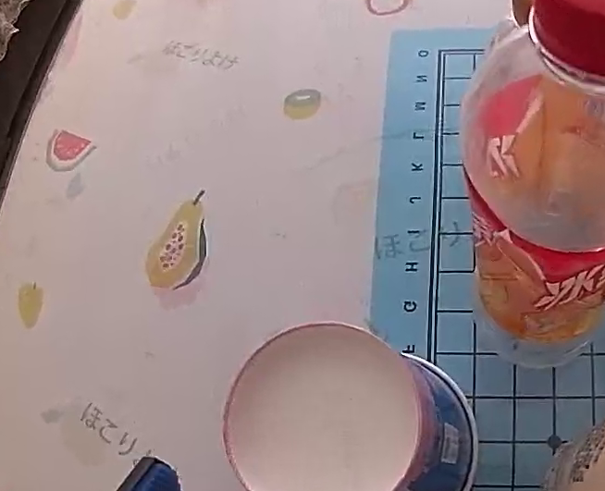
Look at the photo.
Please determine how far apart the red-capped bottle near <578, 146> and the surface at <243, 207> are. [m] A rough figure will do.
=> approx. 0.26 m
Where along the depth axis is the red-capped bottle near <578, 146>, counting from the camera? [m] A rough figure will do.
=> approx. 0.12 m
whats closer to the camera the surface at <548, 121> or the surface at <258, 70>
=> the surface at <548, 121>
farther from camera: the surface at <243, 207> or the surface at <388, 439>?
=> the surface at <243, 207>
Given 0.1 m, is the surface at <529, 289> nearer the camera than that? Write 1 for yes and 0 for no.
=> 0
Is it the case that the surface at <251, 483> lies farther from the camera than the surface at <93, 400>? Write 1 for yes and 0 for no.
=> 0
